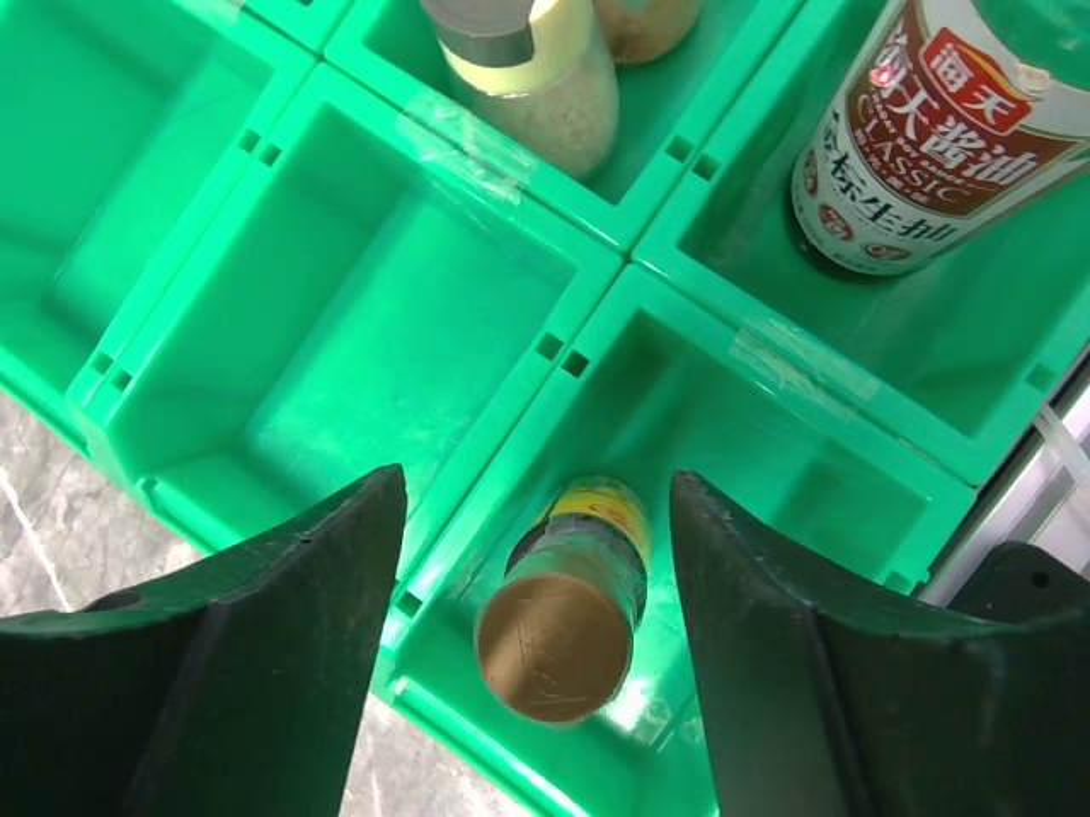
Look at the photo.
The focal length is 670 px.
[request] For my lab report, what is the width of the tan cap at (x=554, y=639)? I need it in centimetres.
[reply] Approx. 2.9 centimetres
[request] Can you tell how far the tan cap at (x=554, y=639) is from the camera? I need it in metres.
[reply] Approx. 0.124 metres
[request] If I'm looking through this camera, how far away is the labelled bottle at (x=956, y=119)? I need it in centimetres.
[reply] Approx. 13.8 centimetres
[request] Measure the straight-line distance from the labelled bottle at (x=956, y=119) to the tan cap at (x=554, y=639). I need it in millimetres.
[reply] Approx. 134 millimetres
